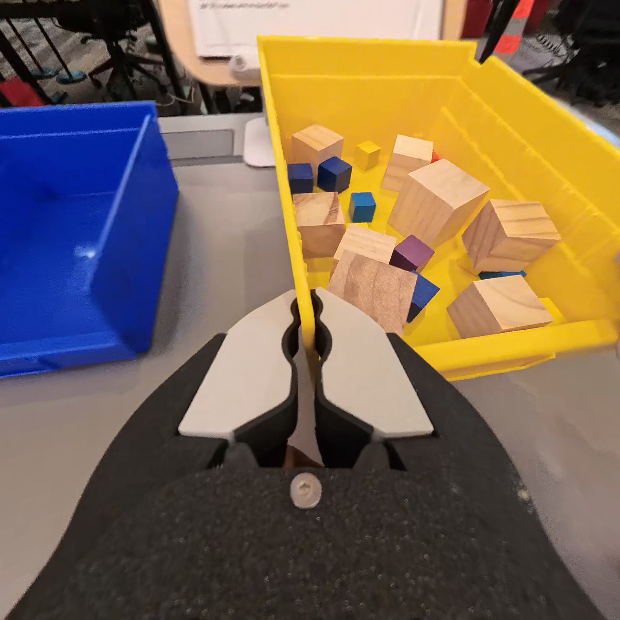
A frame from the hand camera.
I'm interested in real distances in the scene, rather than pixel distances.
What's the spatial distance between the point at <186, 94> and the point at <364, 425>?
~2.946 metres
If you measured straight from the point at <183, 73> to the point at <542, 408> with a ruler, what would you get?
About 3.008 metres, straight-line.
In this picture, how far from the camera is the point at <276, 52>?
Maybe 0.230 metres.
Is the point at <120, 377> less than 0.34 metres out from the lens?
yes
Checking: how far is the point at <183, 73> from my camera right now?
Maybe 2.106 metres.
